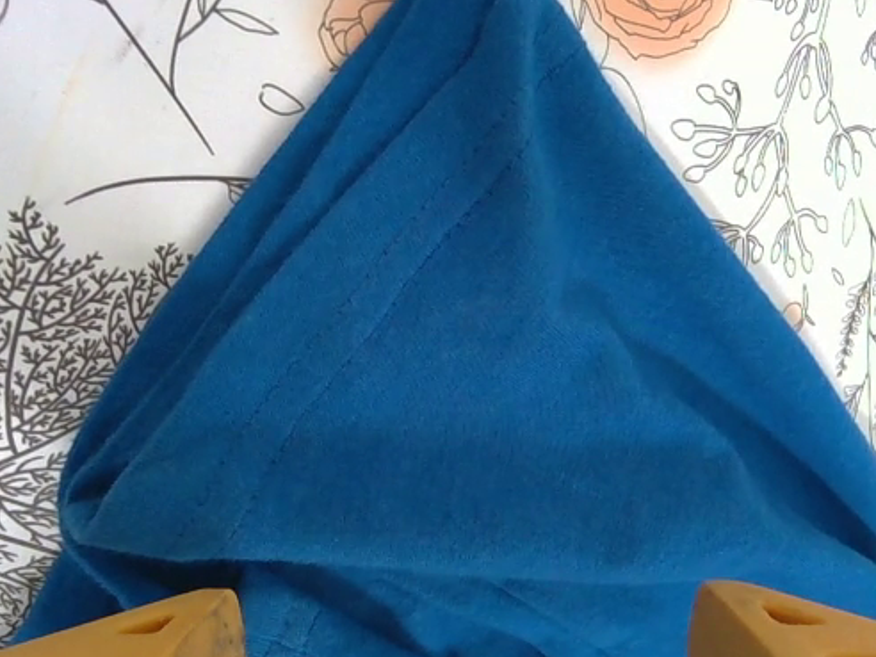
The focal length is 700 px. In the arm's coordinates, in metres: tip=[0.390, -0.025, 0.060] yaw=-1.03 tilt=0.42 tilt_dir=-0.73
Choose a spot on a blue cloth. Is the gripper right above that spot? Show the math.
Blue cloth: at (465, 399)
Spot straight below the gripper: (385, 498)
Error right in the image ~ 0.018 m
Error up in the image ~ 0.014 m
Image right, in the arm's axes = (cos(yaw), sin(yaw)) = (cos(-1.03), sin(-1.03)) = (0.515, -0.857)
Image up, in the arm's axes = (-sin(yaw), cos(yaw)) = (0.857, 0.515)
Move = error right * image right + error up * image up = 0.018 * (0.515, -0.857) + 0.014 * (0.857, 0.515) = (0.021, -0.008) m
New position = tip + move = (0.390, -0.025) + (0.021, -0.008) = (0.411, -0.033) m
Distance to move = sqrt(0.021**2 + (-0.008)**2) = 0.022 m
Lined up (within 0.02 m)? 0.022 >= 0.02, so no
